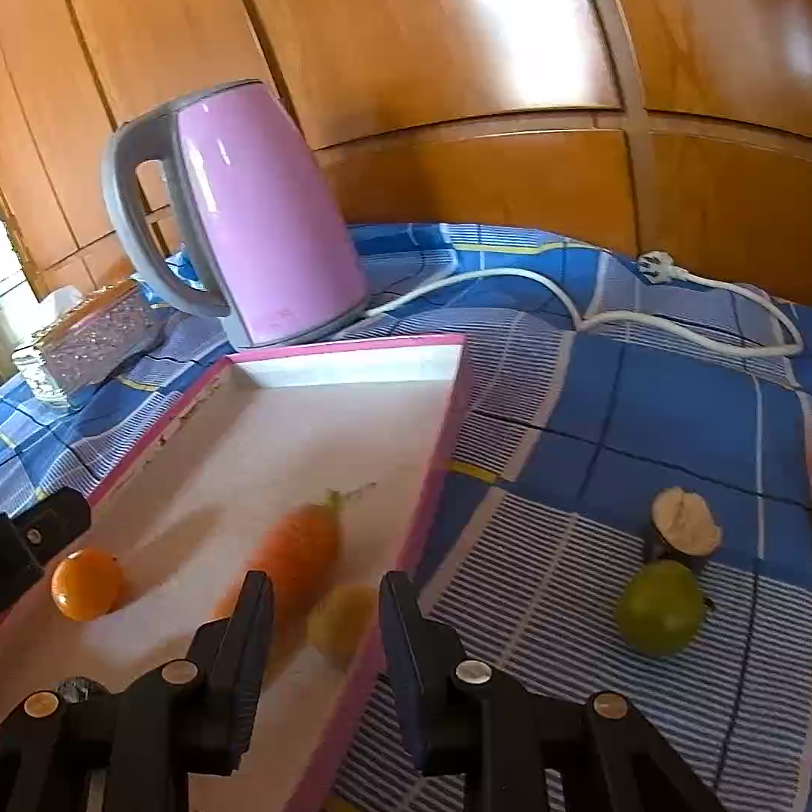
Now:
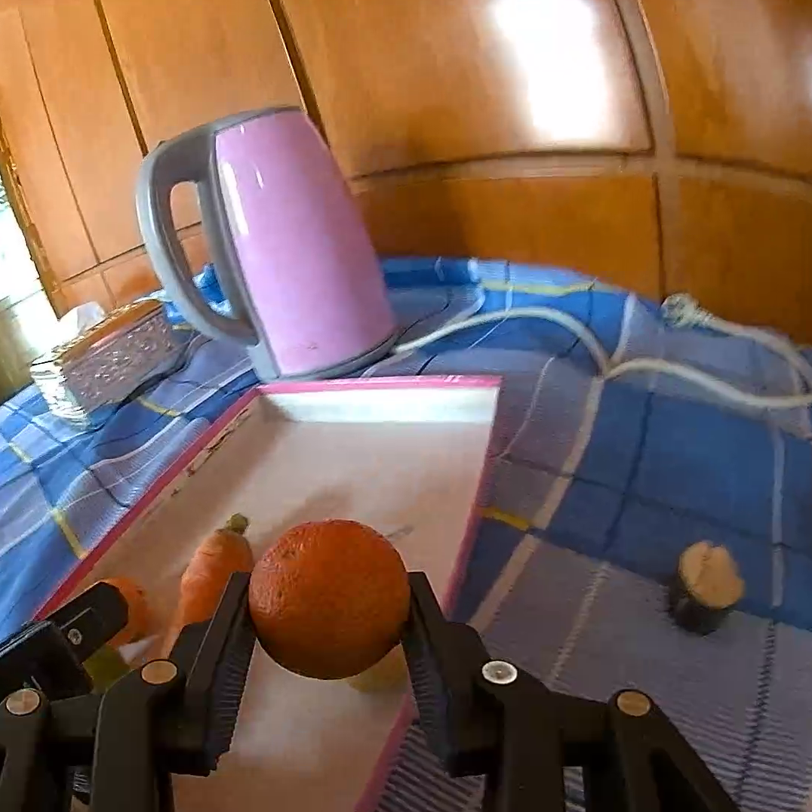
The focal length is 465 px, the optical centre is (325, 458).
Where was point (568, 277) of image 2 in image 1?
[541, 236]
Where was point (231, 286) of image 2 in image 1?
[200, 260]
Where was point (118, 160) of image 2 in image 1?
[92, 146]
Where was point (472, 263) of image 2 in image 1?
[443, 227]
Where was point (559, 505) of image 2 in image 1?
[529, 458]
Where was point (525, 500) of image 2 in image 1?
[493, 453]
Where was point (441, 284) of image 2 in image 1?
[414, 248]
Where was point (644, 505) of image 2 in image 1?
[617, 455]
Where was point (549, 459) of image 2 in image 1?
[519, 413]
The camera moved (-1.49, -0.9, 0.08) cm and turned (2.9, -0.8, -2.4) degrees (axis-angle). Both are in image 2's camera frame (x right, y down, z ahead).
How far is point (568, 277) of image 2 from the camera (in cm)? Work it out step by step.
Match in image 1: (541, 236)
Lens distortion: too large to triangulate
Estimated depth ≈ 39.3 cm
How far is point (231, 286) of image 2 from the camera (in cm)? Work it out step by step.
Match in image 1: (200, 260)
Lens distortion: too large to triangulate
Estimated depth ≈ 35.7 cm
